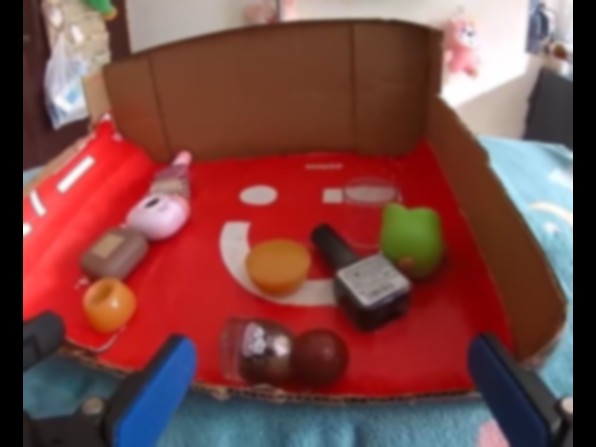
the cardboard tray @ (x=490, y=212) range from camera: 15 centimeters
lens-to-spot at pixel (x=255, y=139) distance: 34 centimeters
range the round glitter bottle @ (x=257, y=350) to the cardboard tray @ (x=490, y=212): 13 centimeters
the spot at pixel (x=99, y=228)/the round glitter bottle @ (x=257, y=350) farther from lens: the spot at pixel (x=99, y=228)
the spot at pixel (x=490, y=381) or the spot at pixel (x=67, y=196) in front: the spot at pixel (x=490, y=381)
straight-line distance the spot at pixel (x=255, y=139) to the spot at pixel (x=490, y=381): 31 centimeters
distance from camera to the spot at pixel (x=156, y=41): 121 centimeters
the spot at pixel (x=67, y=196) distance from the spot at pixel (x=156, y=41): 129 centimeters
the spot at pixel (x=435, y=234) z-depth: 18 centimeters
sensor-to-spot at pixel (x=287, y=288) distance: 18 centimeters
